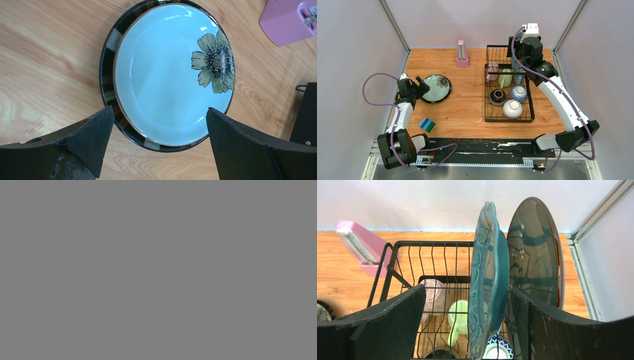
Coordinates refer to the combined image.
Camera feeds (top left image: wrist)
Q: Does the hand's line of travel pass the pale-blue flower-painted plate near (164,75) at a distance of 2cm or less?
A: Nope
Q: Looking down the gripper's axis, how far ahead of the tips is the pale-blue flower-painted plate near (164,75), in centimeters? Just the number.
A: 8.8
